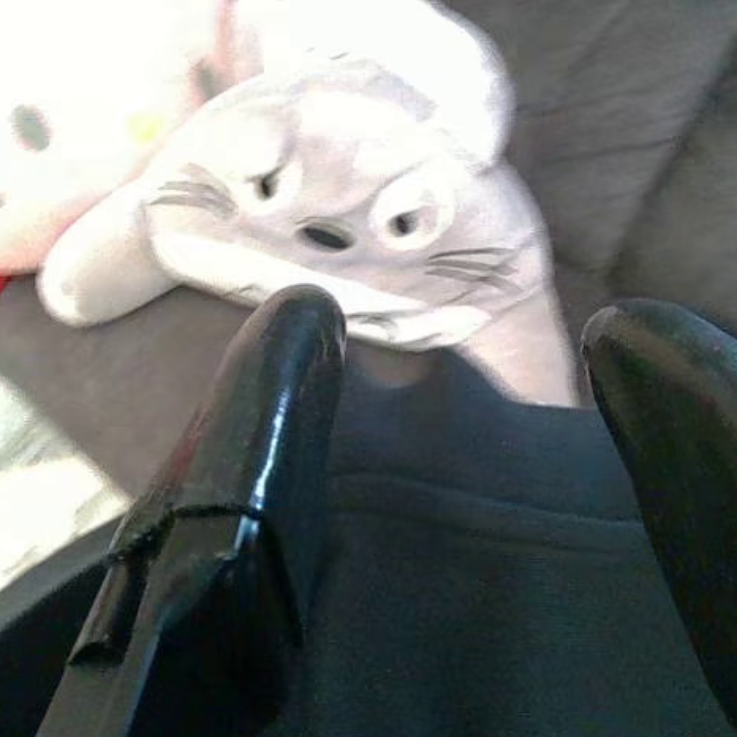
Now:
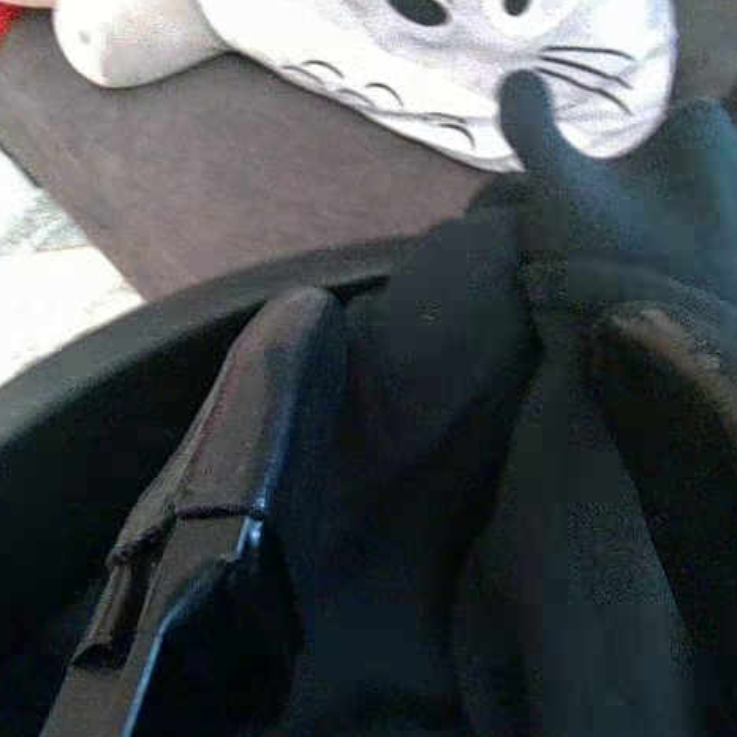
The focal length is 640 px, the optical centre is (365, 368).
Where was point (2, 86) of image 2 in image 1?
out of view
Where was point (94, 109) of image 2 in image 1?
[74, 344]
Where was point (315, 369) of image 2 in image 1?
on the gripper
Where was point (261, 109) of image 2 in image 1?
[216, 326]
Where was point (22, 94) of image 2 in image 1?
[14, 338]
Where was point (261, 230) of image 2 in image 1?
hidden
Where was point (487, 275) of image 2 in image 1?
hidden
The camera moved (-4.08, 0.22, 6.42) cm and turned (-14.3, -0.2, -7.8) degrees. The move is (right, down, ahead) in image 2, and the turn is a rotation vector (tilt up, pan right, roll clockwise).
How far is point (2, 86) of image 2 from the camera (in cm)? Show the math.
In image 1: out of view, so can't triangulate
Estimated depth: about 59.1 cm
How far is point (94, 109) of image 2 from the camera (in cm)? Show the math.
In image 1: (74, 344)
Lens distortion: small
With the camera's turn undone = (74, 344) rotated by (14.3, 0.2, 7.8) degrees = (80, 138)
Disparity in y = 138 - 109 = 29 px
Pixels from centre = 138 - 368 = -230 px
Depth = (focal length * move down - pixels from centre * move ahead) / disparity = (640 * 0.22 - (-230) * 6.42) / 29 = (140.8 - (-1476.6)) / 29 = 1617.4 / 29 = 55.8 cm
